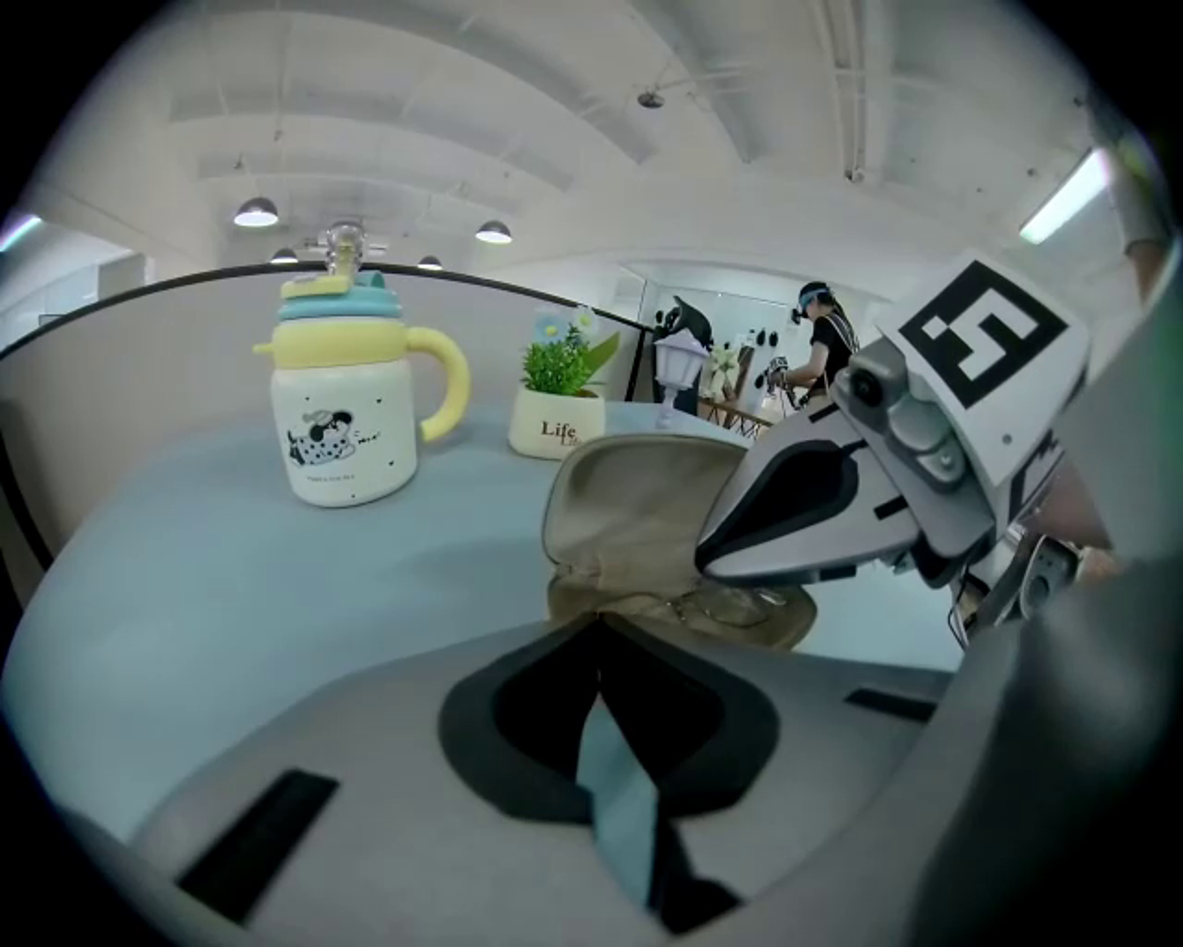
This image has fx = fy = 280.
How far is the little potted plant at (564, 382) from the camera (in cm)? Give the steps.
Actual size ≈ 16.3 cm
Opposite edges: (552, 457), (576, 311)
Size in the image = √((576 - 552)² + (457 - 311)²) = 148 px
Depth = focal length × actual size / size in the image = 280 × 16.3 / 148 = 30.8 cm
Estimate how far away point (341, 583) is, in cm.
12.3
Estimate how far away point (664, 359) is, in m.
0.384
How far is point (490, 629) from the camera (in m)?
0.127
